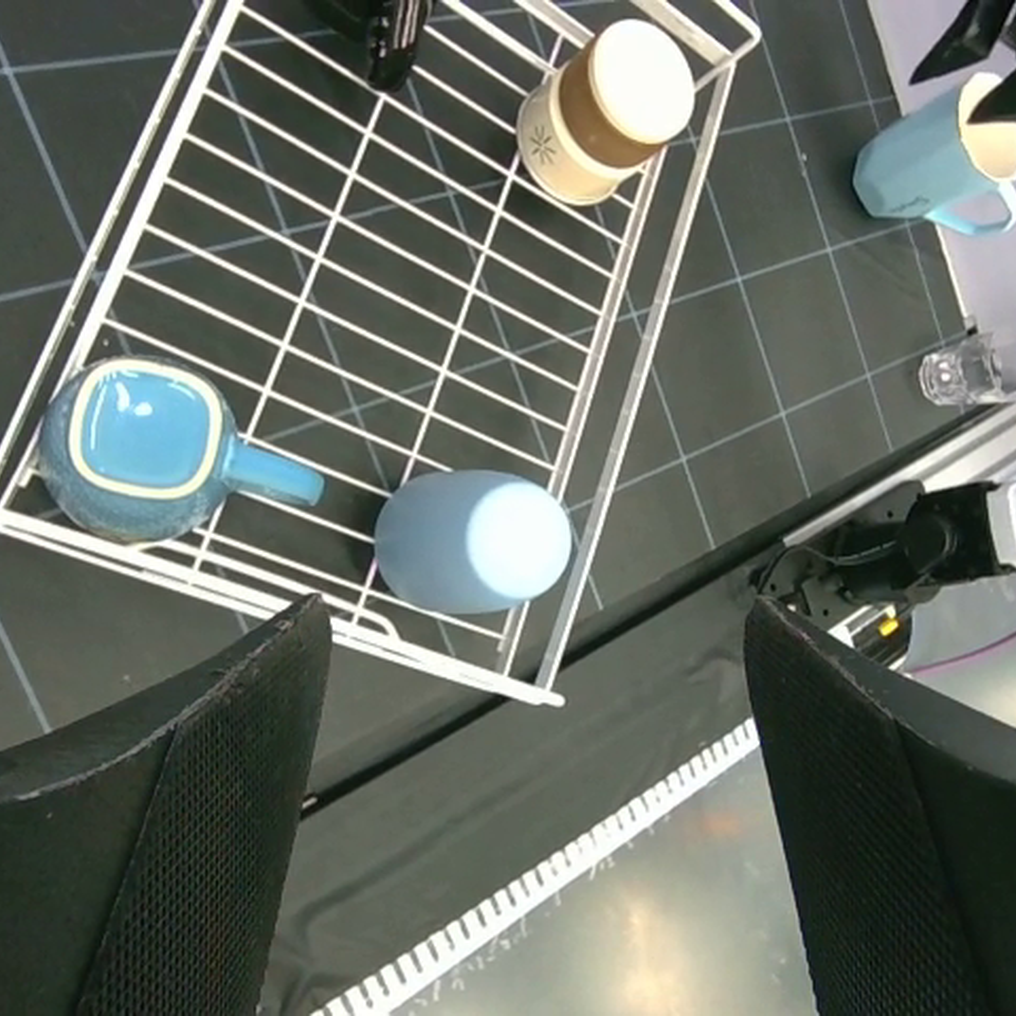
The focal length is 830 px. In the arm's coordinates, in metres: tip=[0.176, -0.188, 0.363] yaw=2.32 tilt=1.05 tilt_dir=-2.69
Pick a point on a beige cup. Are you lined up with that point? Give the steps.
Beige cup: pixel (610, 106)
Spot straight below the gripper: (251, 601)
Gap right in the image ~ 0.150 m
Gap up in the image ~ 0.258 m
Image right, in the arm's axes = (cos(yaw), sin(yaw)) = (cos(2.32), sin(2.32)) = (-0.681, 0.732)
Image up, in the arm's axes = (-sin(yaw), cos(yaw)) = (-0.732, -0.681)
Move = gap right * image right + gap up * image up = 0.150 * (-0.681, 0.732) + 0.258 * (-0.732, -0.681) = (-0.291, -0.066) m
New position = tip + move = (0.176, -0.188) + (-0.291, -0.066) = (-0.115, -0.254) m
Distance to move = sqrt((-0.291)**2 + (-0.066)**2) = 0.298 m
Lined up (within 0.02 m)? 0.298 >= 0.02, so no
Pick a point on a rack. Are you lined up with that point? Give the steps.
Rack: pixel (343, 248)
Spot straight below the gripper: (251, 601)
Gap right in the image ~ 0.044 m
Gap up in the image ~ 0.208 m
Image right, in the arm's axes = (cos(yaw), sin(yaw)) = (cos(2.32), sin(2.32)) = (-0.681, 0.732)
Image up, in the arm's axes = (-sin(yaw), cos(yaw)) = (-0.732, -0.681)
Move = gap right * image right + gap up * image up = 0.044 * (-0.681, 0.732) + 0.208 * (-0.732, -0.681) = (-0.182, -0.109) m
New position = tip + move = (0.176, -0.188) + (-0.182, -0.109) = (-0.006, -0.297) m
Distance to move = sqrt((-0.182)**2 + (-0.109)**2) = 0.212 m
Lined up (within 0.02 m)? 0.212 >= 0.02, so no
